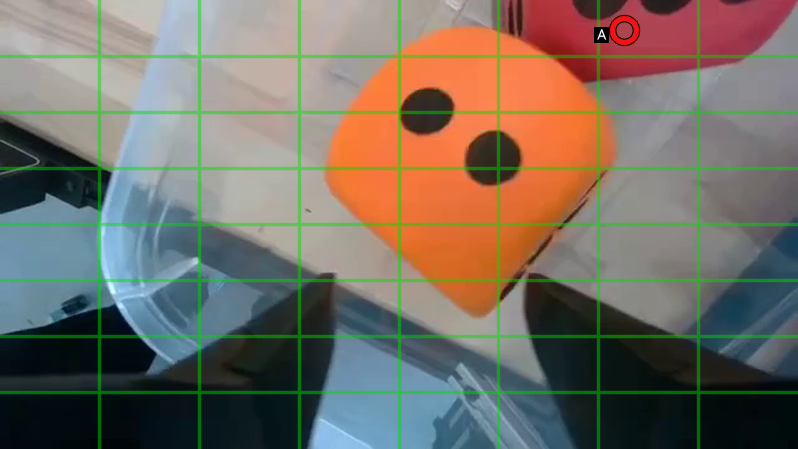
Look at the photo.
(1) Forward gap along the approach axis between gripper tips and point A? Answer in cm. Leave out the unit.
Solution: 4.3
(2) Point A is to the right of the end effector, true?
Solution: yes
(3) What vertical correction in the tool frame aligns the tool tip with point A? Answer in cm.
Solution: 6.8 up
